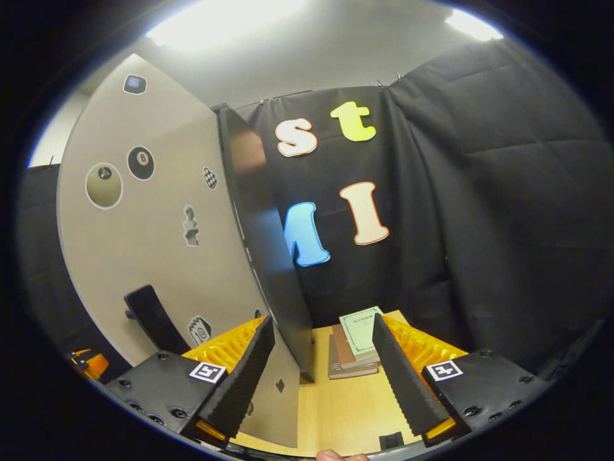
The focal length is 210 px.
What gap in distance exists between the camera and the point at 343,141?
0.870 m

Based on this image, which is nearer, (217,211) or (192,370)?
(192,370)

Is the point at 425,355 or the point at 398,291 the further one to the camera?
the point at 398,291

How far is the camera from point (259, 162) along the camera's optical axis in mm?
598

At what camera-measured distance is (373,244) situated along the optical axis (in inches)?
34.43

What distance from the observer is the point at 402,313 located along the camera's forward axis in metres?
0.874

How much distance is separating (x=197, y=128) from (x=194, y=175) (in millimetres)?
117

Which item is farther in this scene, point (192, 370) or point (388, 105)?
point (388, 105)

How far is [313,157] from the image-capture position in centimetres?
86.8

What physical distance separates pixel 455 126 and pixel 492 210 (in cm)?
39.9

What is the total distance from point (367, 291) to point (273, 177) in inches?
28.52

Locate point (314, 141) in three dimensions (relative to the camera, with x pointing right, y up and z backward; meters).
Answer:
(0.031, 0.469, -0.868)

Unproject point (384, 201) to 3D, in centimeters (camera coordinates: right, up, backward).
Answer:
(34.3, 15.0, -85.6)

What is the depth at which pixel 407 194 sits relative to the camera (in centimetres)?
80.4

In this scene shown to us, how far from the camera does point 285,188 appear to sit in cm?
86.0

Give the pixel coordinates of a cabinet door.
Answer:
[168, 218]

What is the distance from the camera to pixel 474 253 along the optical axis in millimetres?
593

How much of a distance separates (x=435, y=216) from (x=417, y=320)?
603mm
